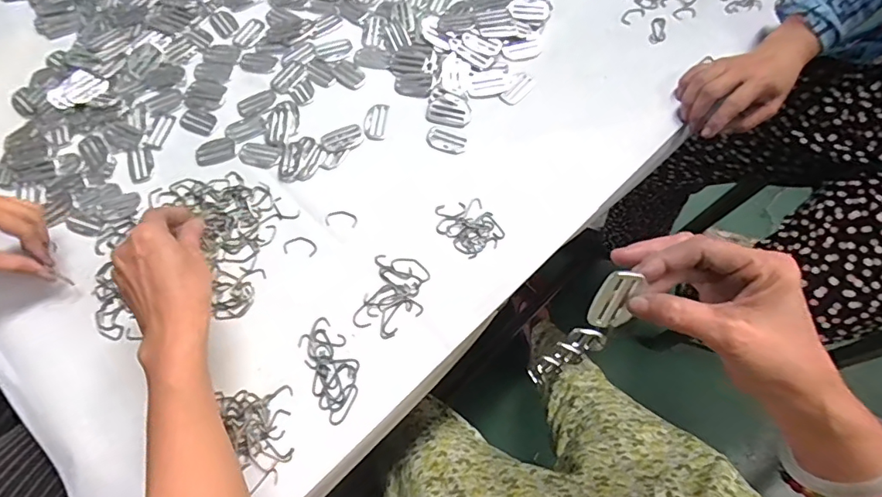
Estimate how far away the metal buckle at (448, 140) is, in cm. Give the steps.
Endpoints: (426, 134), (464, 150)
Real span ≈ 4.6 cm
Span in the image = sqrt((464 - 426)^2 + (150 - 134)^2) = 41 px
Focal length ≈ 490 px
Distance from the camera = focal length * real span / span in the image = 490 * 4.6 / 41 = 55.0 cm
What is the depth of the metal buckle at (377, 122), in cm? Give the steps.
Endpoints: (379, 104), (373, 140)
Real span ≈ 4.3 cm
Span in the image = sqrt((379 - 373)^2 + (140 - 104)^2) = 36 px
Distance from the camera = focal length * real span / span in the image = 490 * 4.3 / 36 = 58.5 cm
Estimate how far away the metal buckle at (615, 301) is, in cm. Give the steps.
Endpoints: (624, 270), (605, 329)
Real span ≈ 3.8 cm
Span in the image = sqrt((624 - 605)^2 + (329 - 270)^2) = 62 px
Distance from the camera = focal length * real span / span in the image = 490 * 3.8 / 62 = 30.0 cm
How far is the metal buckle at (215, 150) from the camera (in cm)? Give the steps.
Endpoints: (195, 156), (235, 146)
Real span ≈ 4.6 cm
Span in the image = sqrt((235 - 195)^2 + (156 - 146)^2) = 41 px
Distance from the camera = focal length * real span / span in the image = 490 * 4.6 / 41 = 55.0 cm
